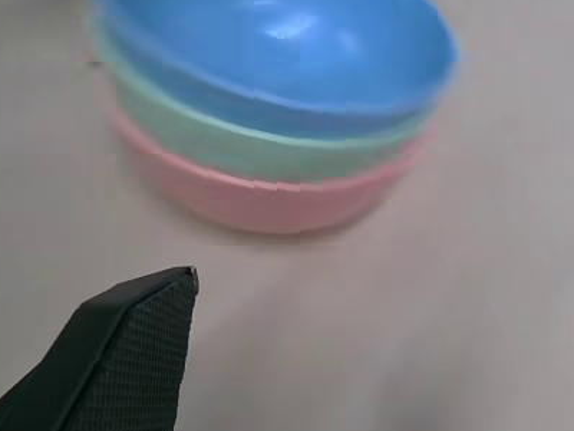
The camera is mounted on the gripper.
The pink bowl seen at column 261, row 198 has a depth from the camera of 8.2 inches.
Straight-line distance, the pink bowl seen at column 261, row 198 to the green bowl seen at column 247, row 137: 1.2 inches.
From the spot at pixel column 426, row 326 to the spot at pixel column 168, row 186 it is 4.6 inches.
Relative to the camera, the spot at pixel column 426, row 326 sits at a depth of 8.9 inches.
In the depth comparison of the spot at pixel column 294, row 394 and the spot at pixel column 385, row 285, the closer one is the spot at pixel column 294, row 394.
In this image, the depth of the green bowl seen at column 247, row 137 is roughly 7.4 inches.
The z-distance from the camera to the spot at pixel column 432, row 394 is 8.1 inches.
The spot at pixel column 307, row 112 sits 7.2 inches from the camera.
